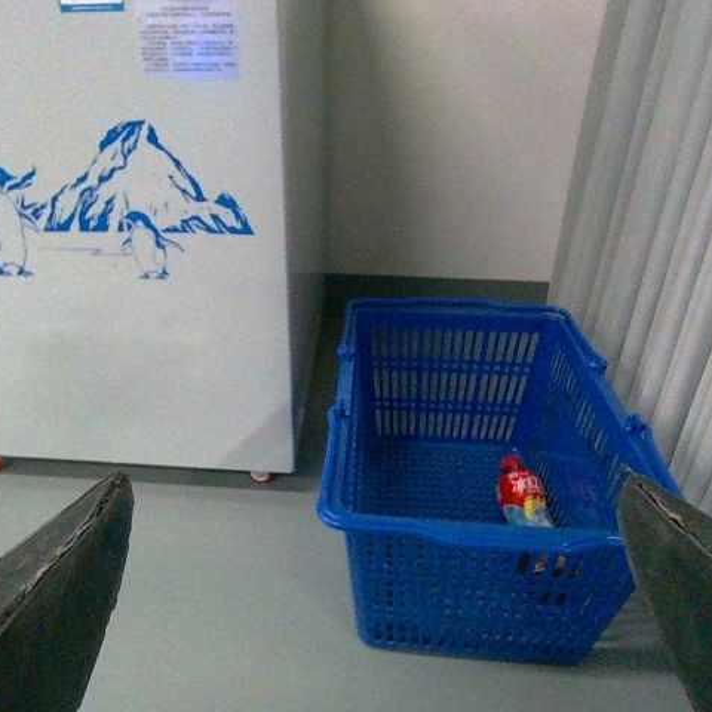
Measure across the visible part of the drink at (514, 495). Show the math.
True size: about 6.2 cm
Edge pixels: (499, 501), (544, 486)
Apparent size = sqrt((544 - 499)^2 + (501 - 486)^2) = 47 px
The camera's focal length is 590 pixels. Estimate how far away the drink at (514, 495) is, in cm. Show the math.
Distance = focal length * true size / apparent size = 590 * 6.2 / 47 = 77.8 cm
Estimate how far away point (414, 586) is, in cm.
59.9
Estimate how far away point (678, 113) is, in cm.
67.4
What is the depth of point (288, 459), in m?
0.834
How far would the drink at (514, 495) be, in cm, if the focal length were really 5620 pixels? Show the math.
Distance = focal length * true size / apparent size = 5620 * 6.2 / 47 = 741.4 cm
